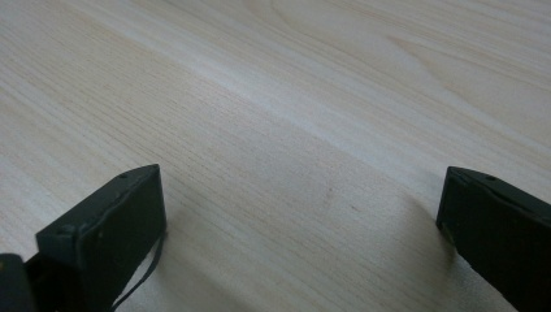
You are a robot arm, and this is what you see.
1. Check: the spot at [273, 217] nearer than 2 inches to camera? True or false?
False.
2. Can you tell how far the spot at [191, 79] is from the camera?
5.0 inches.
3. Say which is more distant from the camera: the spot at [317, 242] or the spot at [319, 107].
The spot at [319, 107].
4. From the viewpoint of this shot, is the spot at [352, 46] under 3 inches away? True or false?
False.
